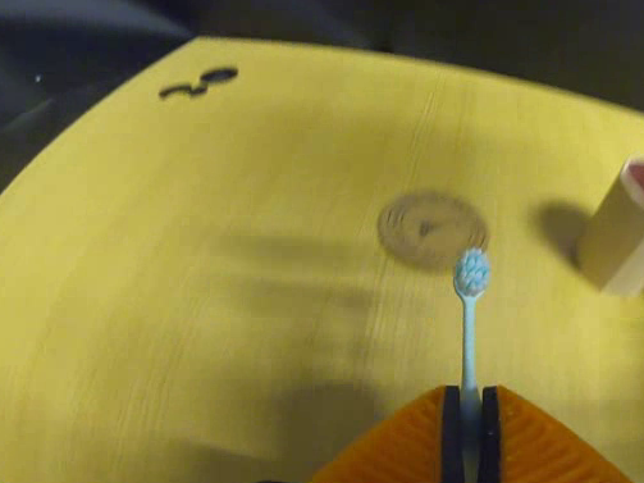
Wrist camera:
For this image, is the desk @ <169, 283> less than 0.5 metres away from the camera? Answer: yes
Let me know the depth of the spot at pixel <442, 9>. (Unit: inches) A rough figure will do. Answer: Its depth is about 17 inches.
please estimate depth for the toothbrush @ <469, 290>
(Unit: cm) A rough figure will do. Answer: It's roughly 16 centimetres from the lens.
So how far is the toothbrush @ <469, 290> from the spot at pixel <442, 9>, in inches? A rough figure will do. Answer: Just about 18 inches.
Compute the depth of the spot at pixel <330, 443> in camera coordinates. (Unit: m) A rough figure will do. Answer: Its depth is about 0.22 metres.
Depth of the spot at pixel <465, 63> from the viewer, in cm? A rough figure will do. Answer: 50 centimetres.
